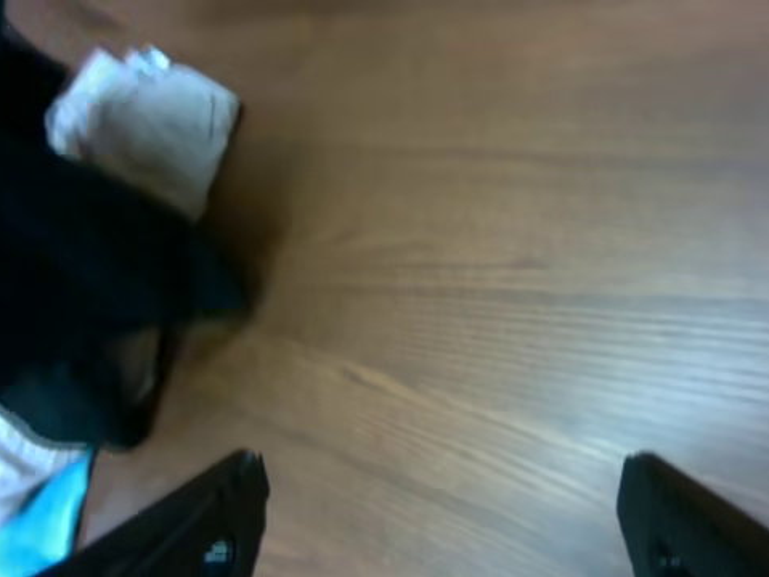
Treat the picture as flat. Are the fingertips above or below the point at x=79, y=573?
above

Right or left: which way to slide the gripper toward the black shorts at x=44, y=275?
left

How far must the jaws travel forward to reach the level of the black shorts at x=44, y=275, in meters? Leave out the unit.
0.284

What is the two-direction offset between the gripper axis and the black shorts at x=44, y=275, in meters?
0.303 to the left / 0.083 down

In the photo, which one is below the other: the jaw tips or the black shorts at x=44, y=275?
the jaw tips

